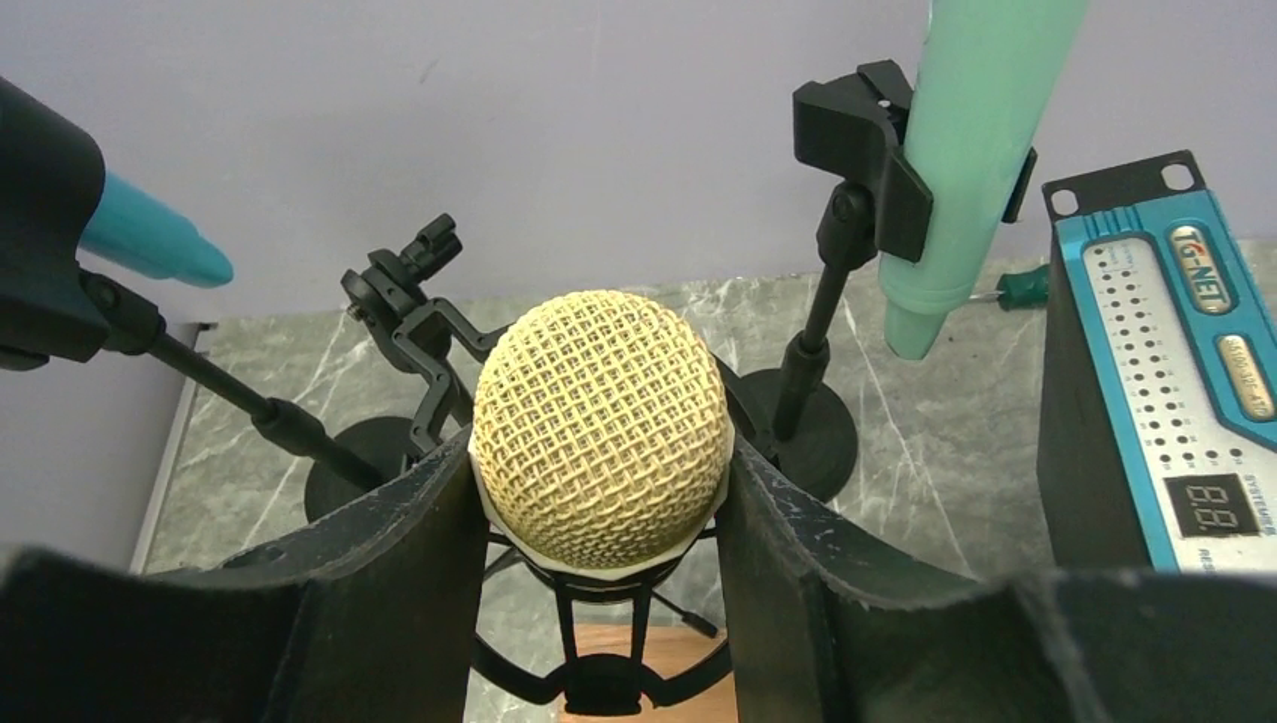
How far does the camera sit from the microphone at (600, 437)? Roughly is fine. Spell it out.
One hundred fourteen millimetres
Planning a pinch grasp on the microphone at (600, 437): how wide is it? Roughly is fine. Spell it out.
Forty-eight millimetres
distance camera the round-base stand at (818, 452)
Roughly is fine. Spell it out.
Four hundred fifty-eight millimetres
